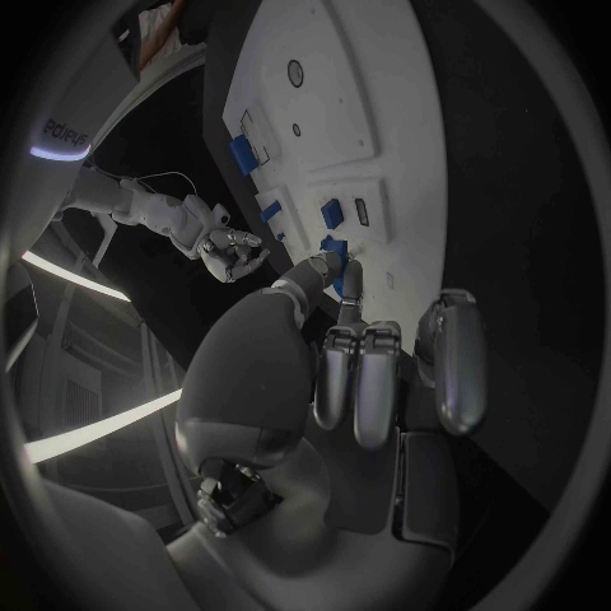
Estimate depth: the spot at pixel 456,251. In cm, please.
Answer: 10.5cm
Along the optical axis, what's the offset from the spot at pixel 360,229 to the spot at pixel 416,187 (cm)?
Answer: -6.7cm
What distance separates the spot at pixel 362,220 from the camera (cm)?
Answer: 16.0cm
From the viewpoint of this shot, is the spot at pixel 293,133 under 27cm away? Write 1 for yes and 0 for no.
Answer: 1
